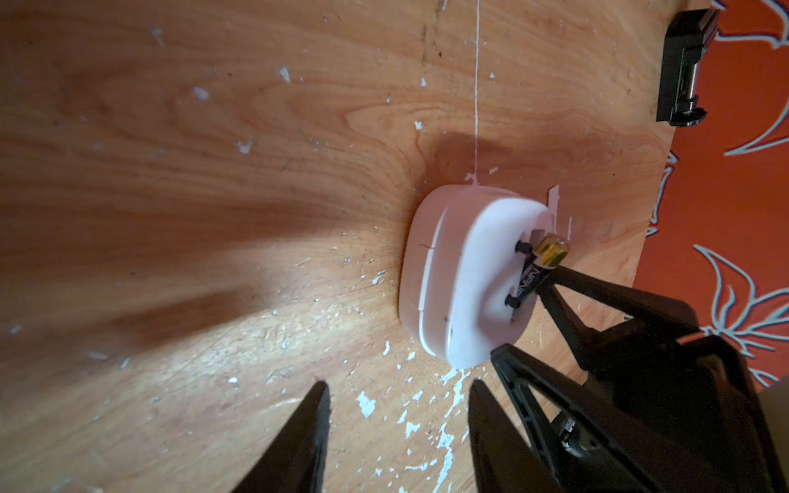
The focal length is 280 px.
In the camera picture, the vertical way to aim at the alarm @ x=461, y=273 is up.
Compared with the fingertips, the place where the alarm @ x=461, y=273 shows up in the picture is higher.
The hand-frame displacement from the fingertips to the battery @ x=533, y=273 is 7.7 centimetres to the right, 0.0 centimetres up and 7.0 centimetres forward.
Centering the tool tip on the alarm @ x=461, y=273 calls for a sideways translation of 2.9 centimetres to the right.
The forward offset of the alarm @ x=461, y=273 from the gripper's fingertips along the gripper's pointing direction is 4.6 centimetres.
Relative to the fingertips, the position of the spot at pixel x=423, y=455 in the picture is lower.
